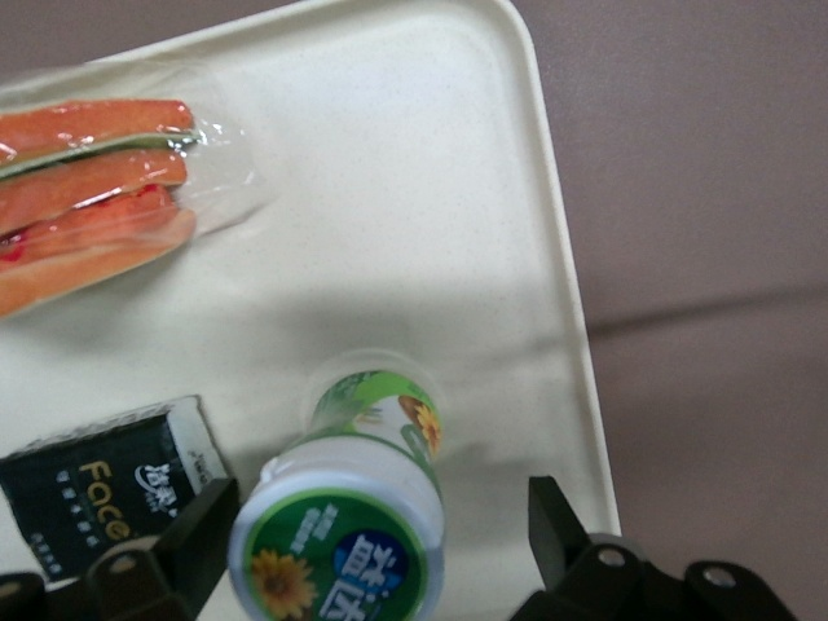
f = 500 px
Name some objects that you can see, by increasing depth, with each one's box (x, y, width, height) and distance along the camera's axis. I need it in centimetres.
1. white green plastic bottle: [228, 353, 217, 268], 11.5 cm
2. plastic-wrapped sandwich: [0, 100, 198, 216], 14.6 cm
3. black tissue packet: [0, 396, 226, 185], 18.2 cm
4. white plastic tray: [0, 0, 618, 621], 18.5 cm

